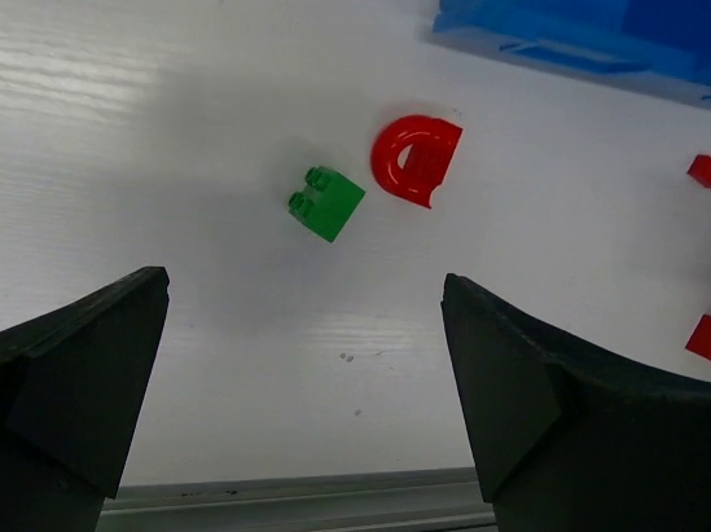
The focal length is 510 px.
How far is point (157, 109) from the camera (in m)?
0.25
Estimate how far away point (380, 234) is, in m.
0.30
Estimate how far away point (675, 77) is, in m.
0.27
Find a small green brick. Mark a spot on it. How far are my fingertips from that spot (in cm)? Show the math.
Where the fingertips would meet: pixel (301, 283), depth: about 14.9 cm
Small green brick: pixel (329, 198), depth: about 25.1 cm
Forward = object depth - fingertip depth = 25.1 - 14.9 = 10.2 cm
Right of the fingertips: about 1.0 cm
Down from the fingertips: about -3.0 cm
Distance = sqrt(forward^2 + right^2 + down^2) = sqrt(10.2^2 + 1.0^2 + (-3.0)^2) = 10.7 cm
